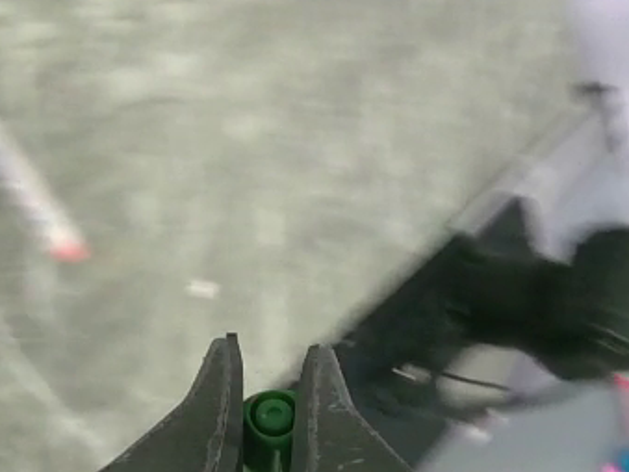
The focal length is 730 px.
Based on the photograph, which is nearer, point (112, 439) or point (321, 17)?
point (112, 439)

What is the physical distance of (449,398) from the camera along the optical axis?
488 mm

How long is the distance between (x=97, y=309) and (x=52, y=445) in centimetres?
5.9

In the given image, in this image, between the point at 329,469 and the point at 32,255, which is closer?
the point at 329,469

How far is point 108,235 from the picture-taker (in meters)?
0.31

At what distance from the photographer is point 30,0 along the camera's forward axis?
286 millimetres

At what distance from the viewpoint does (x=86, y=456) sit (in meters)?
0.31

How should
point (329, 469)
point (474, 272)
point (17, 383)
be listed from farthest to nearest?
point (474, 272)
point (17, 383)
point (329, 469)

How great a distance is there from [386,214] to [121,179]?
184mm

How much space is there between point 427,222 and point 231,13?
19.4 cm

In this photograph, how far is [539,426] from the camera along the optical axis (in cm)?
60.1

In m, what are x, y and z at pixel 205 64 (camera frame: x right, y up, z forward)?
(-0.051, 0.081, 0.347)

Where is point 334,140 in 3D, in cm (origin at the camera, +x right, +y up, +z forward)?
(1.2, 5.3, 41.2)

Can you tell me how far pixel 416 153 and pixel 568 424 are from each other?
32.4 centimetres

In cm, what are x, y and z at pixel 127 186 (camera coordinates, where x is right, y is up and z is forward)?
(-8.2, 2.1, 31.8)

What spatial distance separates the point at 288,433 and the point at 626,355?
13.57 inches

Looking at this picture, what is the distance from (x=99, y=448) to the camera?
312 mm

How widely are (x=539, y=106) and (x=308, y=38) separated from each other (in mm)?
260

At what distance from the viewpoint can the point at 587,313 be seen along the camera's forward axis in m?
0.40

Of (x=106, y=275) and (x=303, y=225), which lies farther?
(x=303, y=225)

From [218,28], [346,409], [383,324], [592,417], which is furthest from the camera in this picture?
[592,417]

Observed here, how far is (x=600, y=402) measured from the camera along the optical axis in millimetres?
687

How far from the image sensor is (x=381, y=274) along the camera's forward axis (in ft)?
1.46
